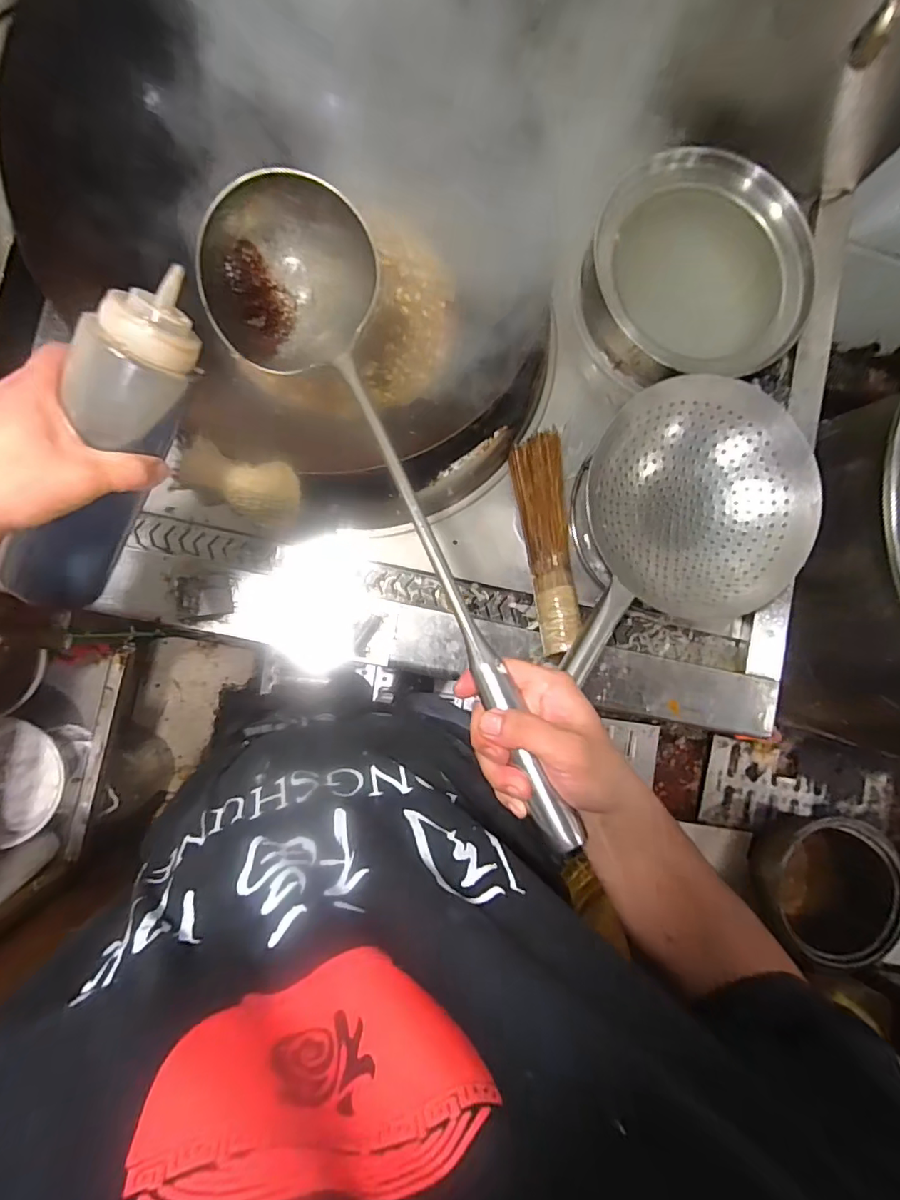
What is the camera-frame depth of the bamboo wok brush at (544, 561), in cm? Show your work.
Edges: (533, 437), (559, 662)
Actual span parallel to the image plane ≈ 28.6 cm
Span in the image = sqrt((559 - 533)^2 + (662 - 437)^2) = 226 px
Focal length ≈ 520 px
Depth = focal length * actual span / span in the image = 520 * 28.6 / 226 = 65.8 cm
